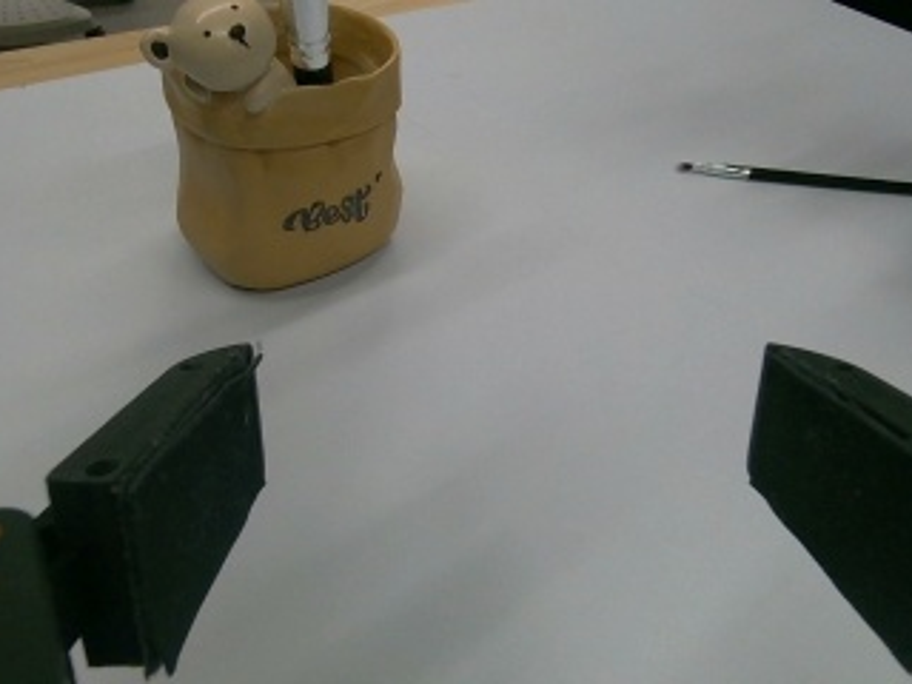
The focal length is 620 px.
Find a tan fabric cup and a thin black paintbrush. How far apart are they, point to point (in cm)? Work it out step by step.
Tan fabric cup: pixel (289, 183), depth: about 20.1 cm
Thin black paintbrush: pixel (733, 172), depth: about 31.8 cm
Gap across the image: about 20.4 cm
Depth gap = 31.8 - 20.1 = 11.7 cm
Distance = sqrt(gap across the image^2 + depth gap^2) = sqrt(20.4^2 + 11.7^2) = 23.5 cm
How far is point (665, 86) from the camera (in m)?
0.385
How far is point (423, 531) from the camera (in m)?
0.176
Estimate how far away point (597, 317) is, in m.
0.241
